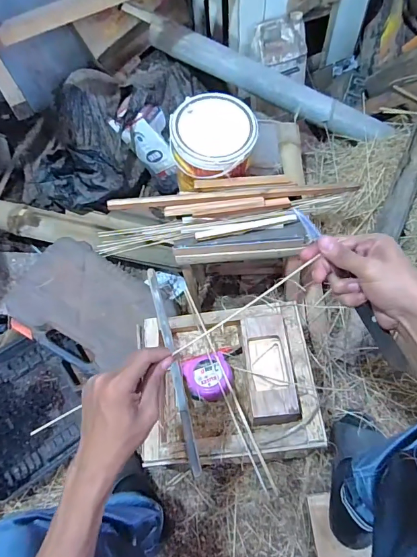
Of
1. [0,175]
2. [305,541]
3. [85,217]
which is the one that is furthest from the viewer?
[0,175]

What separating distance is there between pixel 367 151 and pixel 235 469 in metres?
0.875

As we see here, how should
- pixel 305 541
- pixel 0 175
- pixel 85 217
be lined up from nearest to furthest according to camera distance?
pixel 305 541
pixel 85 217
pixel 0 175

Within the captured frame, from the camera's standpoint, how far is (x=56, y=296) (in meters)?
0.854

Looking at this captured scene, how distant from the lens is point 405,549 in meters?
0.381

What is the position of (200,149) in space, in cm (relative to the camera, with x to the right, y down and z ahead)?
(-1.4, -25.8, 79.6)

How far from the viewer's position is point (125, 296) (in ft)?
2.896

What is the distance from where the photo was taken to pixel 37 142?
48.48 inches

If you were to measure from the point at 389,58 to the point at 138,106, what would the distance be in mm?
870

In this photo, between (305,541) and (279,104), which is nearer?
(305,541)

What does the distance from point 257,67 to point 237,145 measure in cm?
41.2

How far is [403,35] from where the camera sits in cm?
134.8

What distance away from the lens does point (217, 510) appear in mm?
794

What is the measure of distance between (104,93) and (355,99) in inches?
30.82

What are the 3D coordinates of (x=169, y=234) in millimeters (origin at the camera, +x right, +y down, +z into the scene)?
(-77, -88, 790)

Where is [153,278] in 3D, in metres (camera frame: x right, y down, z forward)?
(-0.106, 0.001, 0.755)

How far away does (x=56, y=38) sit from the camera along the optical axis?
52.99 inches

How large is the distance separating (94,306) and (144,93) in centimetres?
56.8

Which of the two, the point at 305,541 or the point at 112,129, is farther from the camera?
the point at 112,129

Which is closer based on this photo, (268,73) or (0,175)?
(268,73)

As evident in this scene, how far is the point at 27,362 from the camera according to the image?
0.944 metres

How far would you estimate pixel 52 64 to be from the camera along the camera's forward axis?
140.3 centimetres

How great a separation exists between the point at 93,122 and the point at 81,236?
326 millimetres
